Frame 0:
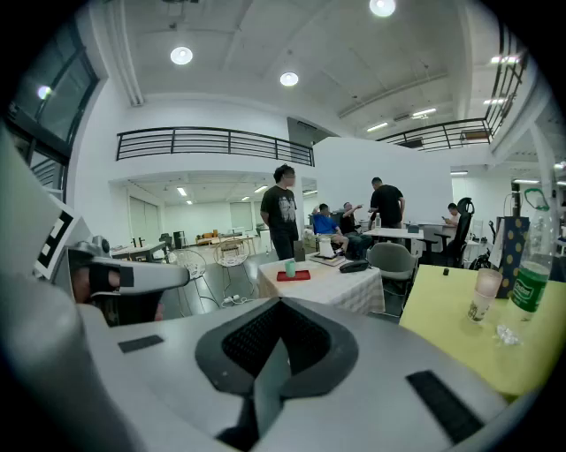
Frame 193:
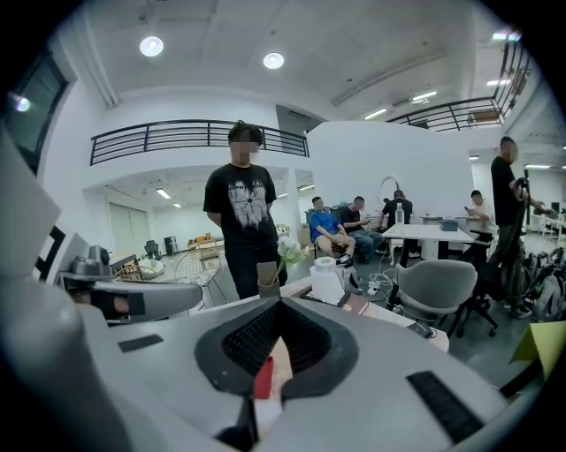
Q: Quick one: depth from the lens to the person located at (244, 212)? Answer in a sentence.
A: The person located at (244, 212) lies at roughly 0.76m from the camera.
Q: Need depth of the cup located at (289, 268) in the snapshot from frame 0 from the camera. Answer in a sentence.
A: The cup located at (289, 268) in the snapshot from frame 0 is at a depth of 0.74m.
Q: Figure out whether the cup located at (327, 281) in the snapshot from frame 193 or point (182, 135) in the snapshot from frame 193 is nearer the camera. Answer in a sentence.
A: The nearer to the camera, of point (182, 135) in the snapshot from frame 193 and the cup located at (327, 281) in the snapshot from frame 193, is the cup located at (327, 281) in the snapshot from frame 193.
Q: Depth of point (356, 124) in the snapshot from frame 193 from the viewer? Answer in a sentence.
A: The estimated depth of point (356, 124) in the snapshot from frame 193 from the camera is 2.45m.
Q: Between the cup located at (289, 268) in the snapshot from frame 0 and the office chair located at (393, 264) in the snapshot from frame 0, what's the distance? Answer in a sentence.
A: The estimated distance from the office chair located at (393, 264) in the snapshot from frame 0 to the cup located at (289, 268) in the snapshot from frame 0 is 0.85m.
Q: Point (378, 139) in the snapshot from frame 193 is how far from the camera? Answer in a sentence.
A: Along the camera's viewing axis, point (378, 139) in the snapshot from frame 193 is 2.19m out.
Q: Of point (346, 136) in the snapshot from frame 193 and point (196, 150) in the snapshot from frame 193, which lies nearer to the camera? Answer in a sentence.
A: Between point (346, 136) in the snapshot from frame 193 and point (196, 150) in the snapshot from frame 193, the one more in the foreground is point (196, 150) in the snapshot from frame 193.
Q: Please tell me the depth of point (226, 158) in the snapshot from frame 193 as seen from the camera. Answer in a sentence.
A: Along the camera's viewing axis, point (226, 158) in the snapshot from frame 193 is 2.63m out.
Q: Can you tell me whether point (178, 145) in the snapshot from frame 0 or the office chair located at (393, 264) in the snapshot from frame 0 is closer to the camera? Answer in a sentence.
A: Comparing point (178, 145) in the snapshot from frame 0 with the office chair located at (393, 264) in the snapshot from frame 0, the nearer to the camera is the office chair located at (393, 264) in the snapshot from frame 0.
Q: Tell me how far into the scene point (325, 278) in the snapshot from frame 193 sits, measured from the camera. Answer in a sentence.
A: The range from the camera to point (325, 278) in the snapshot from frame 193 is 0.40m.
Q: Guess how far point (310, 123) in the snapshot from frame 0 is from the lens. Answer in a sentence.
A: The photo places point (310, 123) in the snapshot from frame 0 at a depth of 4.41m.
